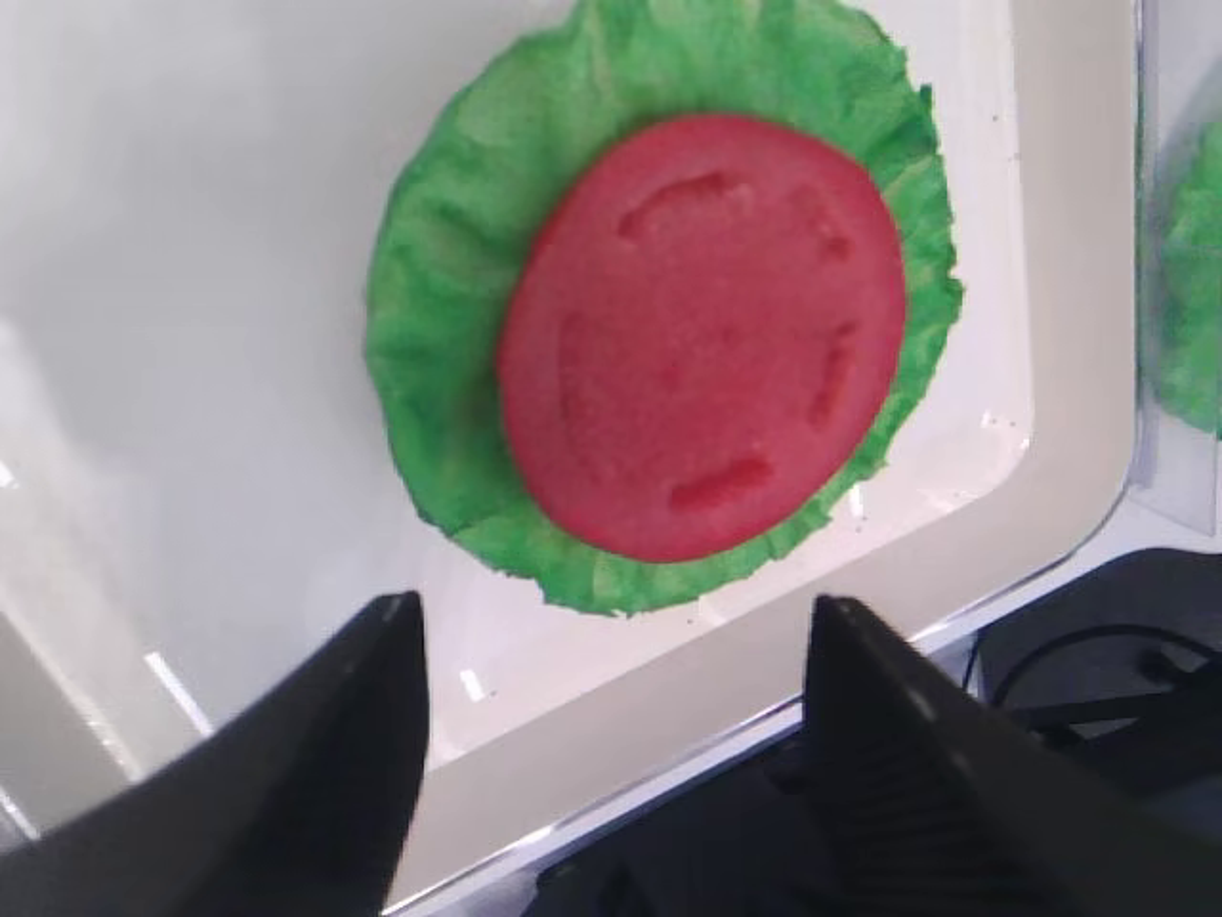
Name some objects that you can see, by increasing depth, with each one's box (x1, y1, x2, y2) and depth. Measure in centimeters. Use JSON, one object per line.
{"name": "green toy lettuce leaf", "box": [367, 0, 962, 613], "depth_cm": 15.1}
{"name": "red toy tomato slice", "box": [498, 115, 905, 562], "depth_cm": 16.8}

